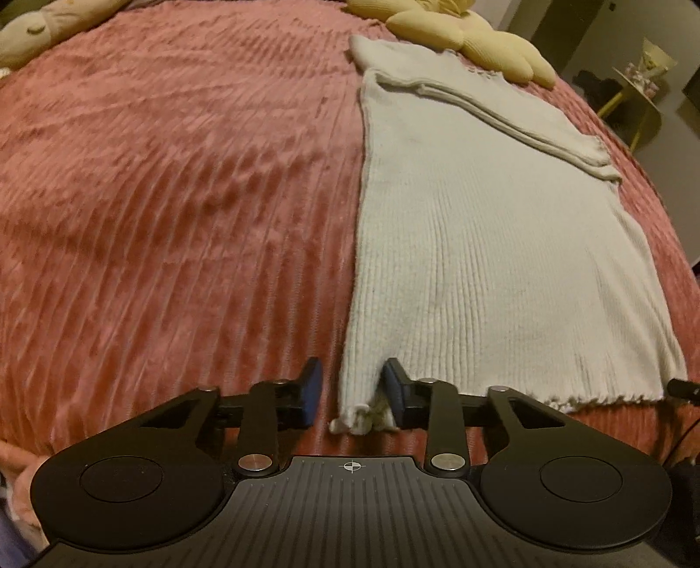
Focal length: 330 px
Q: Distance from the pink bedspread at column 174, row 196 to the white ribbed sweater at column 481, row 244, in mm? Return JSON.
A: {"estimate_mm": 209}
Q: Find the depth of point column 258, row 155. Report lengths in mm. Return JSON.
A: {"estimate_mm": 220}
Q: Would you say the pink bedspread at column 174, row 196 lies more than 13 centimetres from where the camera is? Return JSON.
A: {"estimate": true}
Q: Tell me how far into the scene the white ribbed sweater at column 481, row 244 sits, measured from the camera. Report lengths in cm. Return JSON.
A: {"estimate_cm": 21.0}
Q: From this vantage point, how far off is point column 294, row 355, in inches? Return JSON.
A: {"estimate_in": 6.2}
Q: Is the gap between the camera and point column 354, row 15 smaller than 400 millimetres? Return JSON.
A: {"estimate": false}
